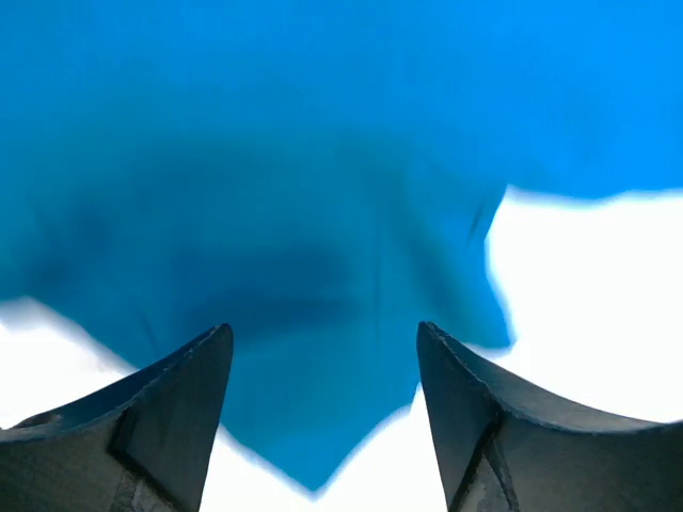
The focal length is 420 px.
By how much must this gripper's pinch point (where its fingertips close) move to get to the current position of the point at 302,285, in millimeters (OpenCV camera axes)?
(-11, -14, 27)

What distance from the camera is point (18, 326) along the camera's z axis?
14.5cm

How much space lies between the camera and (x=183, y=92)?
0.453ft

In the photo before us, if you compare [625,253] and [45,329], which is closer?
[45,329]

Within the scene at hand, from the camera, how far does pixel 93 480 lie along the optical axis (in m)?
0.064

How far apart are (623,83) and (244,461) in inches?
10.09

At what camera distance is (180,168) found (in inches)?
5.72

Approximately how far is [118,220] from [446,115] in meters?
0.132

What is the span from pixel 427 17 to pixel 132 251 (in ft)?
0.457

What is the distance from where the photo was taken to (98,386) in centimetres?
16.1

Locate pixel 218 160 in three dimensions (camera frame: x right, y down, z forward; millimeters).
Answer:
(-47, -35, 149)

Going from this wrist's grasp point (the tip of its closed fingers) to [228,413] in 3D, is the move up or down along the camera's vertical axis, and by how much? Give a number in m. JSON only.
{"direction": "down", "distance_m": 0.043}

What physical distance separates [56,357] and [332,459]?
134 mm

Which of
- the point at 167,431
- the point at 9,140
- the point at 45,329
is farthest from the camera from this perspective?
the point at 45,329

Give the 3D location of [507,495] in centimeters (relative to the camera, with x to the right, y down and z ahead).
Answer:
(2.7, 4.0, 7.0)

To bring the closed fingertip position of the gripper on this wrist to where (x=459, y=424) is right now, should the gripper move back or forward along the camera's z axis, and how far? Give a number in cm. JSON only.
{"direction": "back", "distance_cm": 5.1}

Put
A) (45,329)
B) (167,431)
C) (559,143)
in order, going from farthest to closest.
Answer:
(559,143)
(45,329)
(167,431)

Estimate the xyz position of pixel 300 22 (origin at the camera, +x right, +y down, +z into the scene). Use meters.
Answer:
(-0.017, -0.082, 0.143)

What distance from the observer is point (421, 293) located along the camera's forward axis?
0.197 m

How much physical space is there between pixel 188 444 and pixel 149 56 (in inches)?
4.61

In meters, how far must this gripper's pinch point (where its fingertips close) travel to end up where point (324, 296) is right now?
0.033

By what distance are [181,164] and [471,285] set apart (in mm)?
142

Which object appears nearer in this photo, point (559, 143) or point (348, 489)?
point (559, 143)

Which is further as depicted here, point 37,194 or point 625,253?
point 625,253

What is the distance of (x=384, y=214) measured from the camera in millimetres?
177

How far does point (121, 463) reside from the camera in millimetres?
72

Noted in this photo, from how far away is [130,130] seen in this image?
137mm
